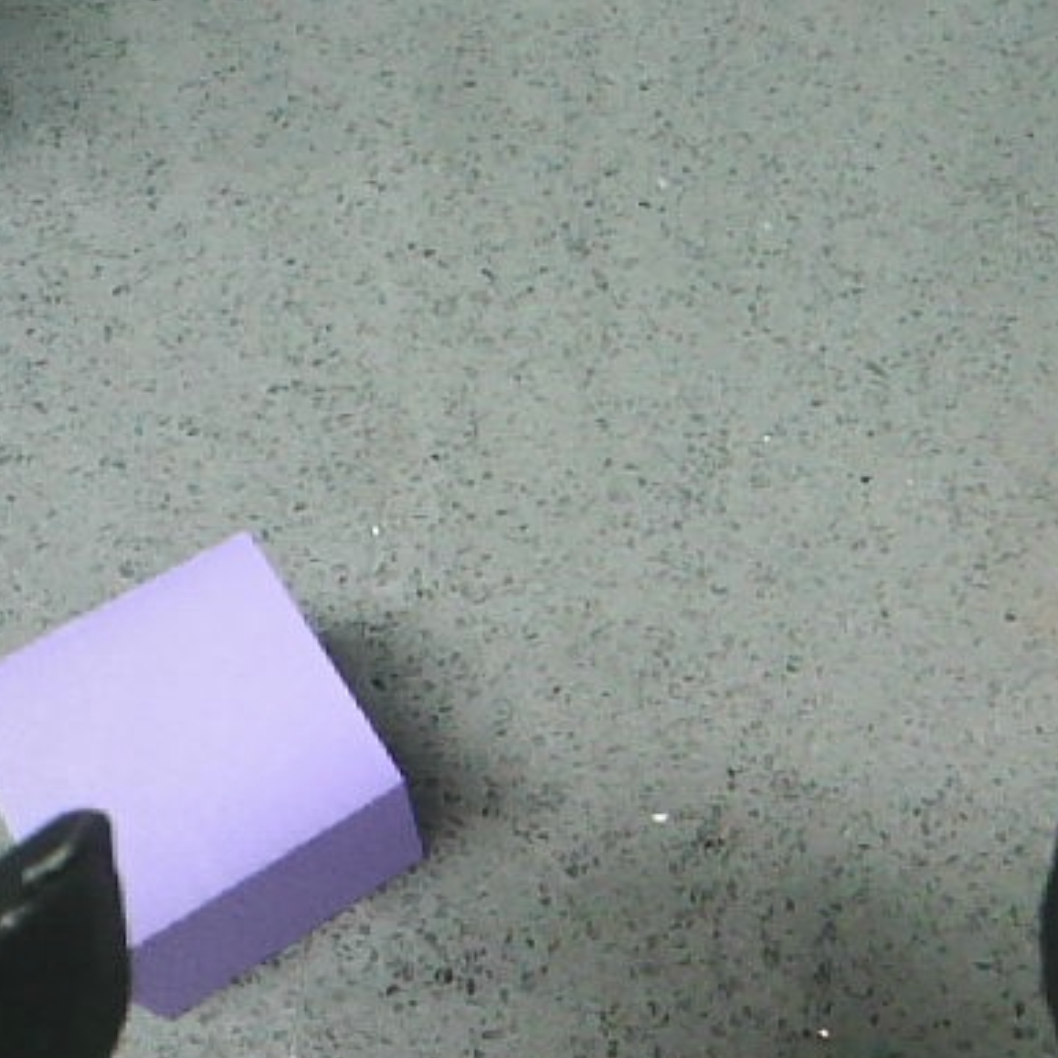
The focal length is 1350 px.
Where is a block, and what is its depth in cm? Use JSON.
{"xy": [185, 711], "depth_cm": 24.4}
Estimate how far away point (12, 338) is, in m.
0.345
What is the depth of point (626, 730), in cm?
30.8
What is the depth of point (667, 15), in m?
0.406
